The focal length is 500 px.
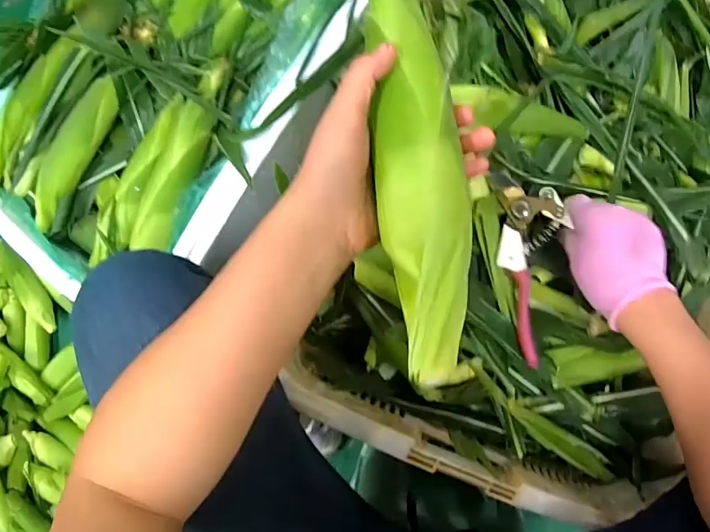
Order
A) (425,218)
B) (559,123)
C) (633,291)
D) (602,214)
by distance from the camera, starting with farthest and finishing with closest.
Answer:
1. (559,123)
2. (602,214)
3. (633,291)
4. (425,218)

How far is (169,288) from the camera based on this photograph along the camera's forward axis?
1.119 ft

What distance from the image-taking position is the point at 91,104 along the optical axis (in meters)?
0.552

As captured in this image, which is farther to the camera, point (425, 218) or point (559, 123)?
point (559, 123)

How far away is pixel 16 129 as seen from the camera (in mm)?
581

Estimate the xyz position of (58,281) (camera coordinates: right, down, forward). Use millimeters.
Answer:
(-360, 20, 534)

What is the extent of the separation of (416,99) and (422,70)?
0.023 metres

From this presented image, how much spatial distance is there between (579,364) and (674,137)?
0.287 meters

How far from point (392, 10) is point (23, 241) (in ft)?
1.787

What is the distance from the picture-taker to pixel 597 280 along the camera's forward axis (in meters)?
0.377

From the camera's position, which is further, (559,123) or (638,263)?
(559,123)

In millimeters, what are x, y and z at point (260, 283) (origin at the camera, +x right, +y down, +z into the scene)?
(-54, 10, 286)

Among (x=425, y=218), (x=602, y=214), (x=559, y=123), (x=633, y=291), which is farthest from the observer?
(x=559, y=123)

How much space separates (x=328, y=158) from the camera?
294 mm

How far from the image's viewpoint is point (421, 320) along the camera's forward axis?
288mm

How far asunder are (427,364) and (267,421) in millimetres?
170

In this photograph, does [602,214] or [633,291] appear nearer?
[633,291]

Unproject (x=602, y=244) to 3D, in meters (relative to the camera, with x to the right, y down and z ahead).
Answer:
(0.205, -0.017, 0.379)

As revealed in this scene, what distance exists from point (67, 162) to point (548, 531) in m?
0.725

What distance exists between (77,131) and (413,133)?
484 mm

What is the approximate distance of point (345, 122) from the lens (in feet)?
0.954

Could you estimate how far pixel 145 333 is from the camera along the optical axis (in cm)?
32.3

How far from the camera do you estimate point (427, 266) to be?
285 mm
